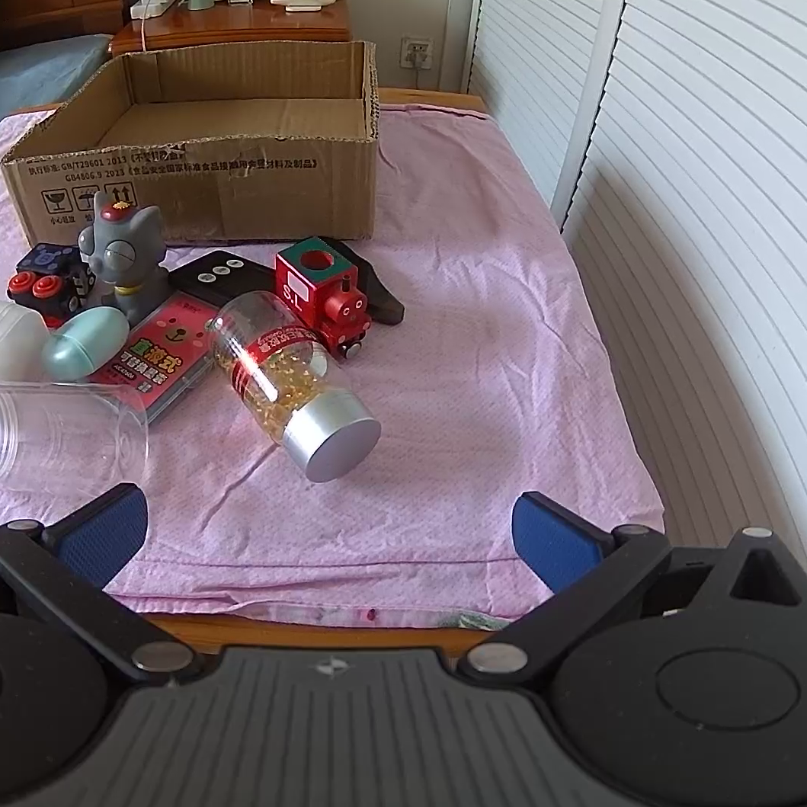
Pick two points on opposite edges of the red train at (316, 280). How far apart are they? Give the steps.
True size ≈ 6.1 cm
Edge pixels: (285, 248), (366, 333)
Apparent size = sqrt((366 - 285)^2 + (333 - 248)^2) = 117 px
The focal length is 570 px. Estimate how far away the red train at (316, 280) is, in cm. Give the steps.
Distance from the camera = focal length * true size / apparent size = 570 * 6.1 / 117 = 29.7 cm
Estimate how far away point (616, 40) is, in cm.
55.0
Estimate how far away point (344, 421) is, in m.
0.229
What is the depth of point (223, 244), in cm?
36.8
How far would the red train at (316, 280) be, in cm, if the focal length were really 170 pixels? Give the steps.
Distance from the camera = focal length * true size / apparent size = 170 * 6.1 / 117 = 8.9 cm
